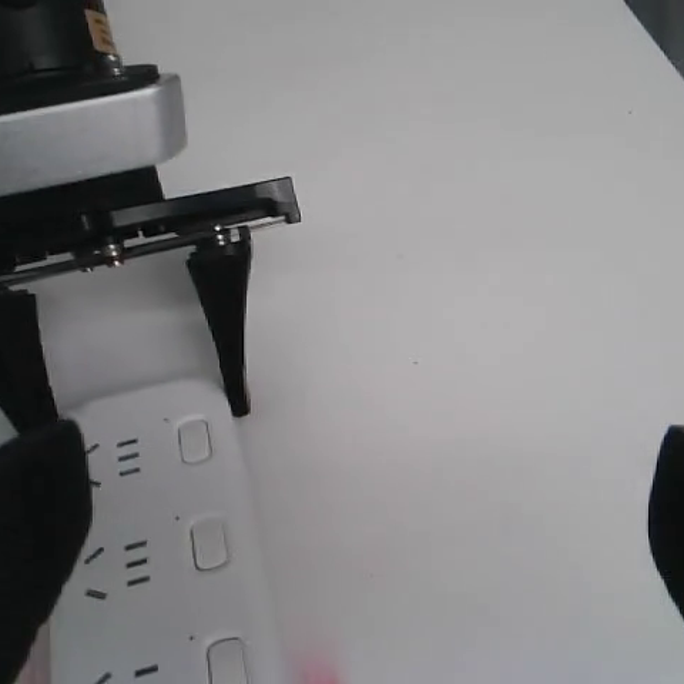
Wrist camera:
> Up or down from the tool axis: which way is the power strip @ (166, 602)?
You'd move down.
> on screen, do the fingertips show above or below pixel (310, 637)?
In the shot, the fingertips are above pixel (310, 637).
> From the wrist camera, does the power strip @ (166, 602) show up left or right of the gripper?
The answer is left.
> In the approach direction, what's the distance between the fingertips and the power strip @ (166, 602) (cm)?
That'd be 9.6 centimetres.
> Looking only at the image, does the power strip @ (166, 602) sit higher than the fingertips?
No.
